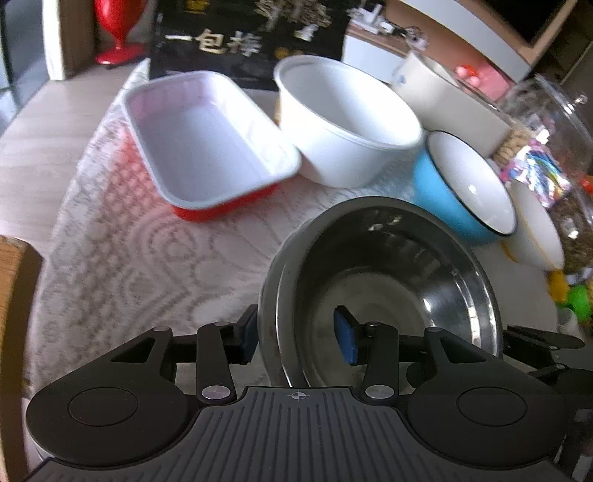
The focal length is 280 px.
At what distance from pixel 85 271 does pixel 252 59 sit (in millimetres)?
283

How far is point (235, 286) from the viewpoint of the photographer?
0.19 meters

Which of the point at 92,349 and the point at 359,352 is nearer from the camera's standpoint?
the point at 359,352

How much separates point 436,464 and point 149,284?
7.30 inches

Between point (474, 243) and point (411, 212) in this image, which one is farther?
point (474, 243)

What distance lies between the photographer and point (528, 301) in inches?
11.72

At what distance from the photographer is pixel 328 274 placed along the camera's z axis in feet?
0.60

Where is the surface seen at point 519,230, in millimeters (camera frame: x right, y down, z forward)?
(286, -19, 274)

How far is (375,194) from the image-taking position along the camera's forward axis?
277 millimetres

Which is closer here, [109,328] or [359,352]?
[359,352]

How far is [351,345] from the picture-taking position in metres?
0.10

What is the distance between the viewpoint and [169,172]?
0.22 metres

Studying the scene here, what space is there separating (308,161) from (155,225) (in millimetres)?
136

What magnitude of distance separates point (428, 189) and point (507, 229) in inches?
4.25

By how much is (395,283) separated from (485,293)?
7.1cm

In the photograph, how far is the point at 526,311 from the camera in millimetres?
287

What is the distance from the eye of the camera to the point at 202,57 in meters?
0.25

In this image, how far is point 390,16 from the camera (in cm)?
129.3

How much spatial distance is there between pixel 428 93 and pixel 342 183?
0.26 m

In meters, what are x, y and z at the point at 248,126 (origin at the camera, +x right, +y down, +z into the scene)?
(-0.048, -0.115, 0.250)

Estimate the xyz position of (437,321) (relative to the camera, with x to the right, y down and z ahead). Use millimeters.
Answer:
(109, 60, 192)

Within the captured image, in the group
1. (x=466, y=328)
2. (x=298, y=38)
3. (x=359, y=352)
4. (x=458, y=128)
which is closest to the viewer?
(x=359, y=352)

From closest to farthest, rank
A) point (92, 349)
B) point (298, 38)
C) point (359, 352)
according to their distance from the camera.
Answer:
point (359, 352), point (92, 349), point (298, 38)
